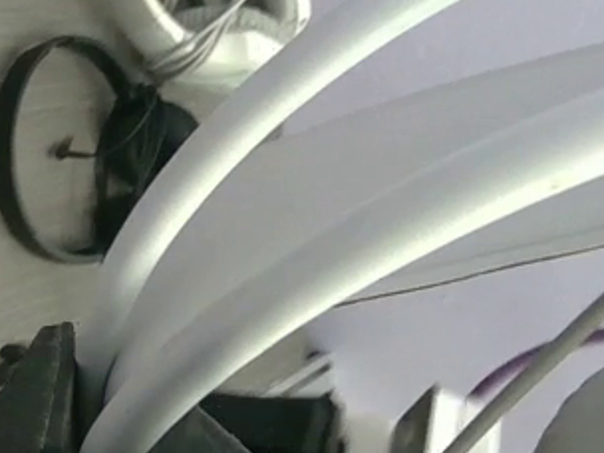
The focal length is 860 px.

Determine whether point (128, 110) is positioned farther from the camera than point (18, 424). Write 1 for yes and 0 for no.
1
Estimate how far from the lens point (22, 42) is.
56 centimeters.
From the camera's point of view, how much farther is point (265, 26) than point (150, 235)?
56 centimeters.
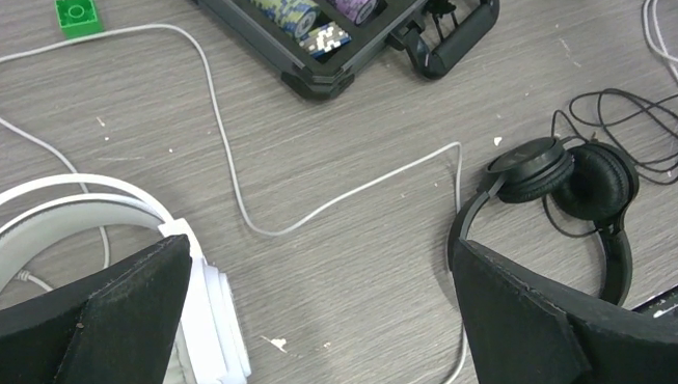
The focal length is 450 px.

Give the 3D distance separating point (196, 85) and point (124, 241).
15 centimeters.
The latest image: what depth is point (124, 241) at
36 centimeters.
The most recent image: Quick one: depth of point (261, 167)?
40 centimeters.
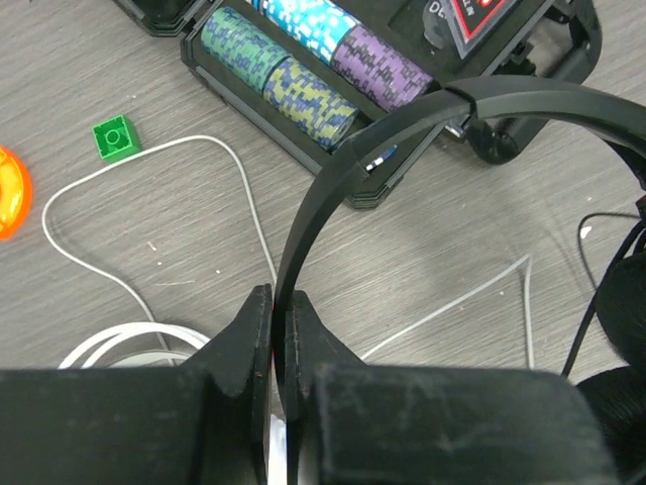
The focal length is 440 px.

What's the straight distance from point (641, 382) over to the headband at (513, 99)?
11 centimeters.
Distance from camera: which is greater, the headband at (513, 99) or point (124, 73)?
Point (124, 73).
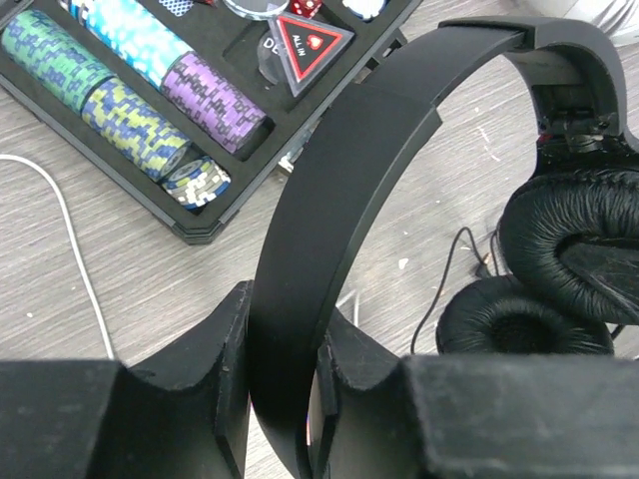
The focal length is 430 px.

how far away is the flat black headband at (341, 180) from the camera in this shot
9 centimeters.
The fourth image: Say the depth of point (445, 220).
41 centimeters.
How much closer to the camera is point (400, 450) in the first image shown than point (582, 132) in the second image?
14 centimeters.
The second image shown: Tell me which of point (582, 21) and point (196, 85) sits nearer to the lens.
Point (196, 85).
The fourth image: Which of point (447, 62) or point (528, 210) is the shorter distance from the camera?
Point (447, 62).
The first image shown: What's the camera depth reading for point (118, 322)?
11 centimeters.
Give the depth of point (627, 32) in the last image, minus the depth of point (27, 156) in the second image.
7 centimeters.
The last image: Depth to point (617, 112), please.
13 centimeters.
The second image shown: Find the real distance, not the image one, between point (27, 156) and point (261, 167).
20 centimeters.
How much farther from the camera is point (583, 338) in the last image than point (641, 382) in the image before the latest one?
3 centimeters.
